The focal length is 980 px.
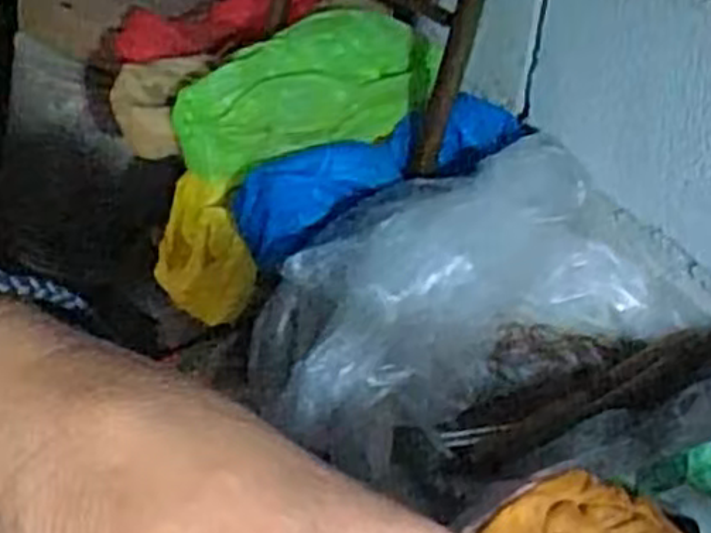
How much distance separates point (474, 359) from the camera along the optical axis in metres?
0.717

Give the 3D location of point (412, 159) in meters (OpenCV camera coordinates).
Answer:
(0.051, -0.098, 0.900)

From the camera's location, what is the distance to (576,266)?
2.603 ft

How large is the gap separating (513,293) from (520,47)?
11.38 inches

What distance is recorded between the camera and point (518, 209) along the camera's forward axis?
2.664 feet

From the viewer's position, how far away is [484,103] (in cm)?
95.1

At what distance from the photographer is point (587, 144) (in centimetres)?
87.8

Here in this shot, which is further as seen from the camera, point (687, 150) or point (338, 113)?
point (338, 113)

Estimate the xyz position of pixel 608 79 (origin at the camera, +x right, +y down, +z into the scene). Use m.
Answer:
(0.216, -0.159, 0.847)

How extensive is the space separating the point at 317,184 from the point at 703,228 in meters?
0.313

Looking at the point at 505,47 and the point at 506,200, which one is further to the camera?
the point at 505,47

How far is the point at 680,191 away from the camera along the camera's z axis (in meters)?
0.792

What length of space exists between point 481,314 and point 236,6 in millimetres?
571

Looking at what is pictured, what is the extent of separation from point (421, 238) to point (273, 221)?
0.180 meters

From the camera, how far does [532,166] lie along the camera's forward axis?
84.2 centimetres

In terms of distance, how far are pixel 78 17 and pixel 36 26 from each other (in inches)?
3.08

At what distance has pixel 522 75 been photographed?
92.9 centimetres

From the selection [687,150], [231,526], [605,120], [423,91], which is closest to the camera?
[231,526]

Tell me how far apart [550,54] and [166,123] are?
367mm

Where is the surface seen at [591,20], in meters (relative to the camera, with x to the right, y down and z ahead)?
(0.202, -0.210, 0.850)

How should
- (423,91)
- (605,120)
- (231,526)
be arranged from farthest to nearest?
(423,91), (605,120), (231,526)

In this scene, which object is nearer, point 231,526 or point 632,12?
point 231,526

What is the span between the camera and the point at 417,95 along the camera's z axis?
939mm
